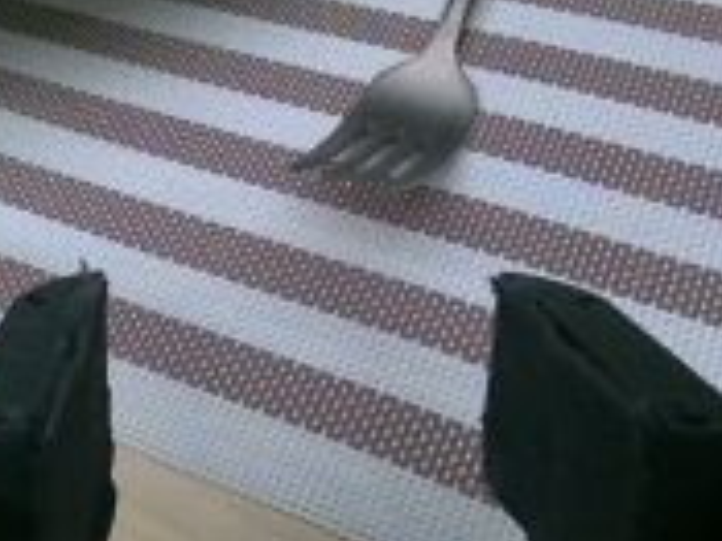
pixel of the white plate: No white plate in view.
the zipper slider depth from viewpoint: Not in frame.
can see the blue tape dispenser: No.
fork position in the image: (443,51)
